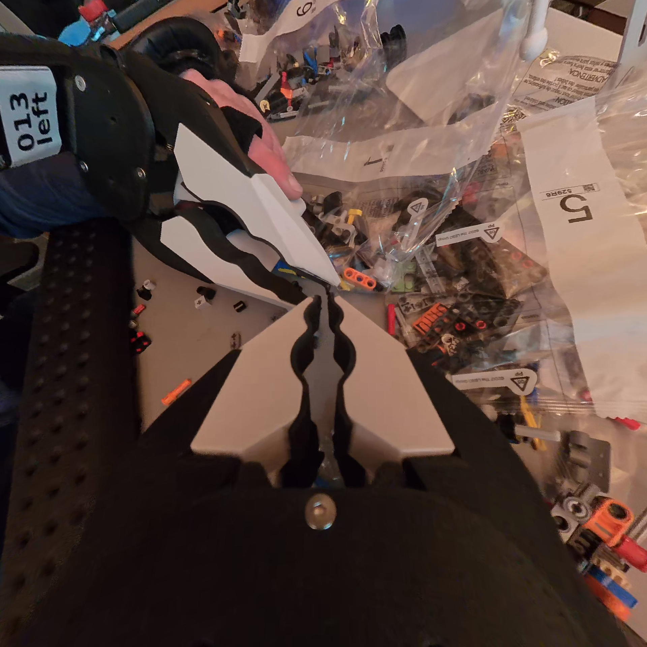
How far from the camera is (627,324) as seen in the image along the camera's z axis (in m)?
0.119

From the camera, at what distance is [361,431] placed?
68 mm

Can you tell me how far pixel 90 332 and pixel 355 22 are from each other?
0.399 meters

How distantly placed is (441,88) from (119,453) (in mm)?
419

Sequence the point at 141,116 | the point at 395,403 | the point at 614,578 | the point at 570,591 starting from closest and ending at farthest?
the point at 570,591 → the point at 395,403 → the point at 614,578 → the point at 141,116

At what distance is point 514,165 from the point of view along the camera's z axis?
0.576 ft

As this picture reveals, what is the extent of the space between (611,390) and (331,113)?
13.33 inches

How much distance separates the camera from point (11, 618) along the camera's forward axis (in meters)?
0.160

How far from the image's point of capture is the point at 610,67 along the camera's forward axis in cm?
18.6

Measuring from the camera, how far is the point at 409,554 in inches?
1.75

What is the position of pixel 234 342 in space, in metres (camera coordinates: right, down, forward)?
(-0.071, 0.015, 0.217)

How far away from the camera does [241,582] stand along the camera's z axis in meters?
0.041

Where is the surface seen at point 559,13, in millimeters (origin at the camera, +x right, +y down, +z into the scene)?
(229, -300, 263)

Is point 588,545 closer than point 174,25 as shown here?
Yes

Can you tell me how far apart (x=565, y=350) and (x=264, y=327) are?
187 millimetres

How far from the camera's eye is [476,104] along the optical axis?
0.717 feet

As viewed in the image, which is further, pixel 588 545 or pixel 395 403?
pixel 588 545

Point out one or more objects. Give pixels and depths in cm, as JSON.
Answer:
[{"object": "small assembly", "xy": [602, 525], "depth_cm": 9.8}, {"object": "black studded plate", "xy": [80, 350], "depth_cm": 22.6}]
